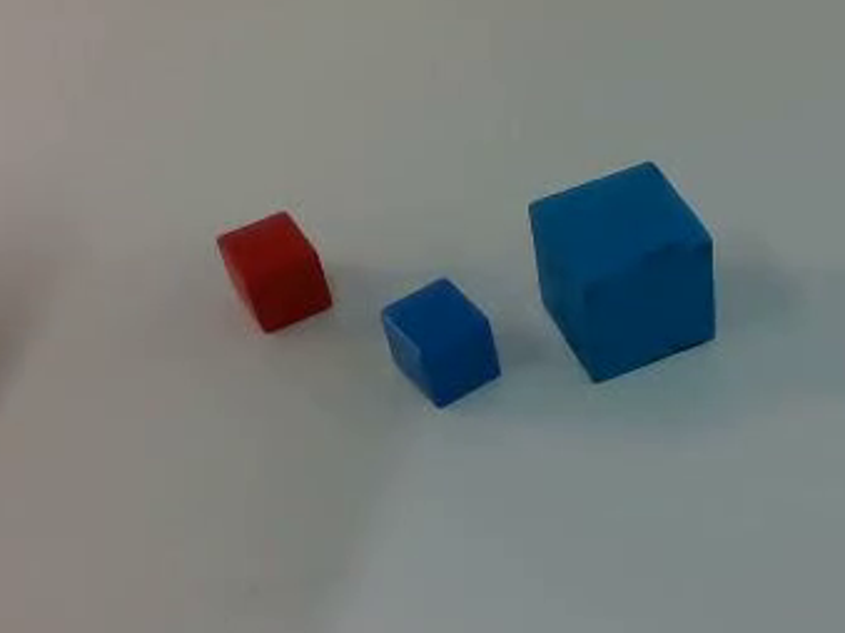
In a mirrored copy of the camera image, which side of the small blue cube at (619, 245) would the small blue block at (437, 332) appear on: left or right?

Right

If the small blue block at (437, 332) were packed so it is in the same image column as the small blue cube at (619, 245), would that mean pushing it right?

Yes

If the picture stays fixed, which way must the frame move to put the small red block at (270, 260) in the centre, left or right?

Left

